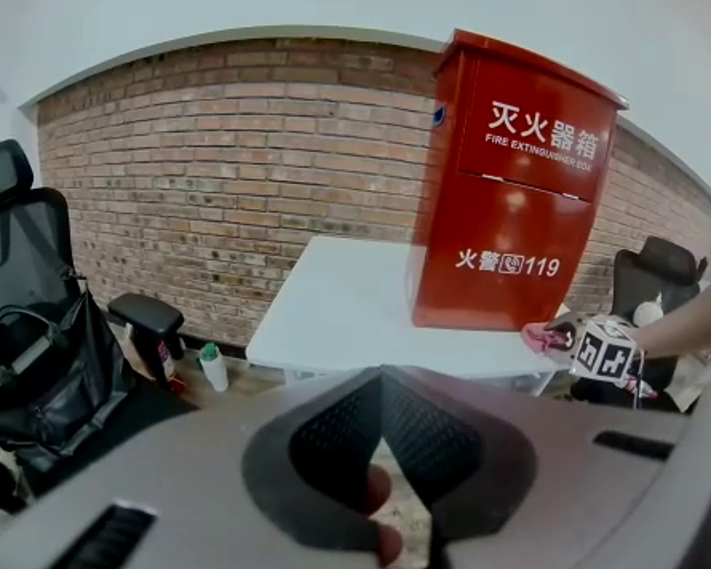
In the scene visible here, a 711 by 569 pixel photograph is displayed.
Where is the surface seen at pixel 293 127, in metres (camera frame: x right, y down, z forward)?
(-0.229, -0.539, 0.723)

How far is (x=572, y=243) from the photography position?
14.06 inches

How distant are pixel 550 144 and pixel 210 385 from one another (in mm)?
1570

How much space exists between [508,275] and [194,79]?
3.946 ft

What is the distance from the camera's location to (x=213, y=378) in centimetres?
106.1

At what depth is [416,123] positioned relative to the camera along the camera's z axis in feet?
2.272

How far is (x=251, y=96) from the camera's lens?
26.38 inches

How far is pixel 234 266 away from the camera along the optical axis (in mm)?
1016

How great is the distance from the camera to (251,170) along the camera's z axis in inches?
31.70

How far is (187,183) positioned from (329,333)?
2.921 feet

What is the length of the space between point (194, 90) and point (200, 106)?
74 millimetres

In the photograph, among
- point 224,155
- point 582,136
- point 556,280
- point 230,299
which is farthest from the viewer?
point 230,299

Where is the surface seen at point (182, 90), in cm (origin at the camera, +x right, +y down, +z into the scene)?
(-69.5, -71.4, 65.1)

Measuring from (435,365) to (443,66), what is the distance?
56.0 centimetres

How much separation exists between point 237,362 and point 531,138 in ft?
5.038

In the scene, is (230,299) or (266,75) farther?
(230,299)

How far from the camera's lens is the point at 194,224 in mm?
927

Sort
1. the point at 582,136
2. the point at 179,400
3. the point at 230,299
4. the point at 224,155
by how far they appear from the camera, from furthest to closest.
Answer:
the point at 230,299 → the point at 224,155 → the point at 179,400 → the point at 582,136

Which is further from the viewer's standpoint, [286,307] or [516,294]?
[286,307]

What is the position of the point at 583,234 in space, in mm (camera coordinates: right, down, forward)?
(441, -83, 344)

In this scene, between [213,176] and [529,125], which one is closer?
[529,125]

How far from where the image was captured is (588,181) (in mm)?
295

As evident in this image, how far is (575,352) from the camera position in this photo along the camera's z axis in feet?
1.099
